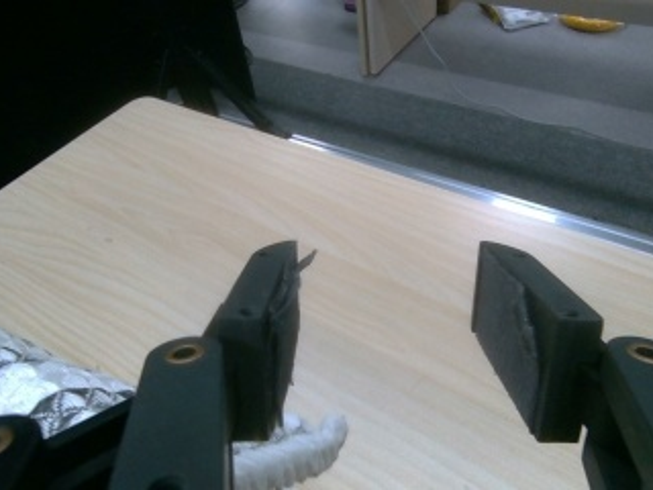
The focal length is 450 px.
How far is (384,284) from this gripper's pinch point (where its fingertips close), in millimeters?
261

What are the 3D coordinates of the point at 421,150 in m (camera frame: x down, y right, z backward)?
(-0.309, 0.310, -1.431)

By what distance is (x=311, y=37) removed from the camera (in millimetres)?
2006

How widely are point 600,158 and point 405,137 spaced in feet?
1.980

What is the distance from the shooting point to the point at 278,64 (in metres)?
1.897

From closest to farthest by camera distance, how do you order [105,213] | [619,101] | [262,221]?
1. [262,221]
2. [105,213]
3. [619,101]

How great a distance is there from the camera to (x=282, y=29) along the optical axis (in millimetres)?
2099

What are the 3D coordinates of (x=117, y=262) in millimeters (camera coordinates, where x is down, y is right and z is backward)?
(16, -196, -425)

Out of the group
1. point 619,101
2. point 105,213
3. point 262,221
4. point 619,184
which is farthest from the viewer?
point 619,101

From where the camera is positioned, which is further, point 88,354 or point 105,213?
point 105,213

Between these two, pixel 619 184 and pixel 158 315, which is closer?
pixel 158 315

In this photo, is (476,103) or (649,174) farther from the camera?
(476,103)

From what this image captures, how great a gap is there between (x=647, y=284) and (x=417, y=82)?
58.72 inches

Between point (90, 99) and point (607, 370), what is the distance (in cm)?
146.0

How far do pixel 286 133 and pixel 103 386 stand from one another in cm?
150.1

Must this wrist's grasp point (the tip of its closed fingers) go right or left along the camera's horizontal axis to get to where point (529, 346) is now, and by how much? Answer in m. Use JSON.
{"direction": "right", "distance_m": 0.022}

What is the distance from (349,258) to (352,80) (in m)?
1.499

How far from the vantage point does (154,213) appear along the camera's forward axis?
0.463 meters

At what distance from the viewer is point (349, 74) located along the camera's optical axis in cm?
176.6

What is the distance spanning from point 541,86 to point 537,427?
1.773 meters

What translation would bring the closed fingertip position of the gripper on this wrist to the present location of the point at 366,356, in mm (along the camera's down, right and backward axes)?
(77, 16, -219)

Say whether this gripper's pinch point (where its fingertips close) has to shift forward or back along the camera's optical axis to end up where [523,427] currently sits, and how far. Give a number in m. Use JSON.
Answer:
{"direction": "forward", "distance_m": 0.171}

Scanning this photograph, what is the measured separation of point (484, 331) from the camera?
9.6 cm

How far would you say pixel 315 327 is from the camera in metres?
0.352

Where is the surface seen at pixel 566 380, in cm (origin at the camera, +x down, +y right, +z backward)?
(2.2, 3.9, -7.1)

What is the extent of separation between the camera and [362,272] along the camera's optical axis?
0.380 meters

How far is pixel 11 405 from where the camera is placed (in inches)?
4.94
